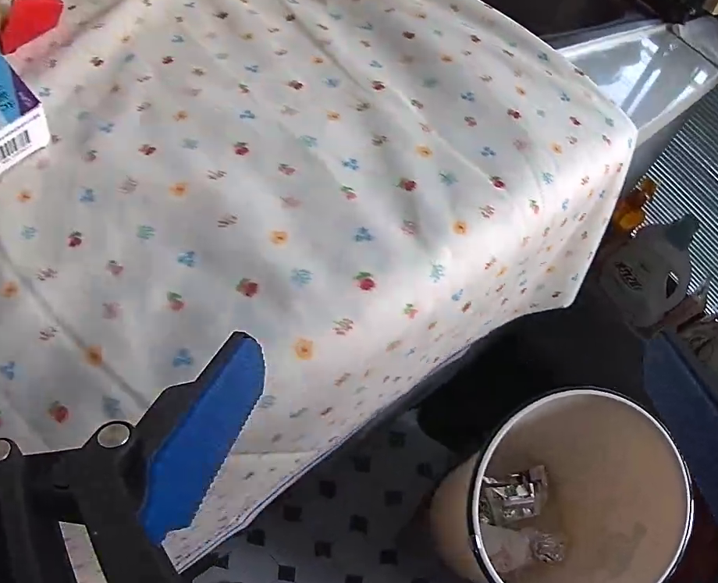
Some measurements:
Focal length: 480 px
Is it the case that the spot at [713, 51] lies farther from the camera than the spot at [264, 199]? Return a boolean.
true

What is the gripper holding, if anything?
Nothing

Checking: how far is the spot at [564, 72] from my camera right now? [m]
0.280 m

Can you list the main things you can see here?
Patterned tablecloth, bin with crumpled wrappers, plastic bottle, box with a barcode, checkered floor, gripper

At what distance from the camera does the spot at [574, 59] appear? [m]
0.315 m

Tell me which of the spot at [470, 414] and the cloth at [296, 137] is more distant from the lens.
the spot at [470, 414]

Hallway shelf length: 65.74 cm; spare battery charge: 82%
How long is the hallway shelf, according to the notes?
65.74 cm

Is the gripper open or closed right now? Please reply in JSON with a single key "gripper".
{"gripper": "open"}

